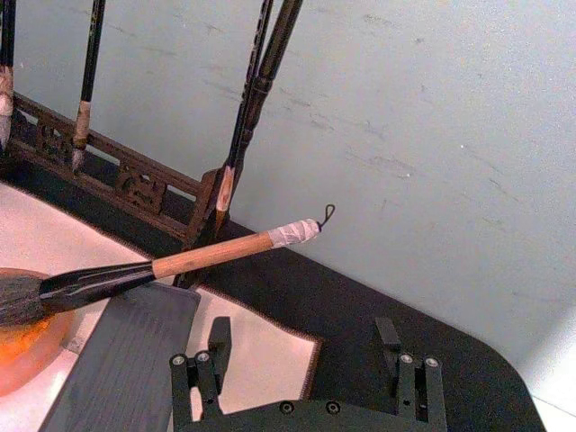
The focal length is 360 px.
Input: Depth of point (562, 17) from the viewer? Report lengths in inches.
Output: Approximately 12.8 inches.
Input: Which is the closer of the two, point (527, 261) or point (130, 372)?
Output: Point (130, 372).
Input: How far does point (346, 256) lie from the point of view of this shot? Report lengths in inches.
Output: Approximately 18.3 inches.
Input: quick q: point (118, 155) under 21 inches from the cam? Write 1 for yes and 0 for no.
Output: 1
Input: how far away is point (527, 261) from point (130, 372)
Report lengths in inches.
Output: Approximately 16.7 inches.
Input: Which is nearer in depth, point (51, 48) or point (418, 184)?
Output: Point (418, 184).
